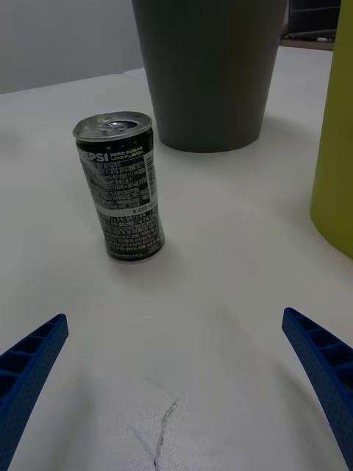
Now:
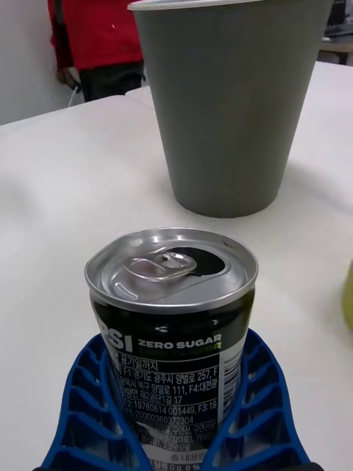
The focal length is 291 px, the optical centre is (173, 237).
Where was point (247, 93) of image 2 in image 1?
[221, 8]
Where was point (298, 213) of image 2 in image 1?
[276, 151]
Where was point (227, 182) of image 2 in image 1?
[206, 111]
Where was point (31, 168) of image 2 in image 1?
[24, 121]
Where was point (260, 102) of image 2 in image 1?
[234, 20]
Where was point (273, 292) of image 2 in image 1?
[243, 202]
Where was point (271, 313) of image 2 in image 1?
[238, 215]
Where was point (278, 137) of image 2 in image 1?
[253, 64]
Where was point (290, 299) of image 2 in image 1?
[258, 207]
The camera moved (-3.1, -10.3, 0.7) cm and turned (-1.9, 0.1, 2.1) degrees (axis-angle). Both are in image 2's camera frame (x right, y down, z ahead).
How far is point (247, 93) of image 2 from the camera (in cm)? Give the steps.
In image 1: (221, 8)
Lens distortion: too large to triangulate
Depth by eye: about 26.7 cm
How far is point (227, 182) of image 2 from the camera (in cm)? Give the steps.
In image 1: (206, 111)
Lens distortion: small
Corrected for the turn = (206, 111) rotated by (1.9, -0.1, -2.1) degrees = (201, 98)
Parallax in y = 98 - 182 = -84 px
Pixels from centre = 98 - 237 = -139 px
Depth = (focal length * move down - pixels from centre * move ahead) / parallax = (291 * (-10.3) - (-139) * 0.7) / (-84) = (-2997.3 - (-97.3)) / (-84) = -2900 / (-84) = 34.5 cm
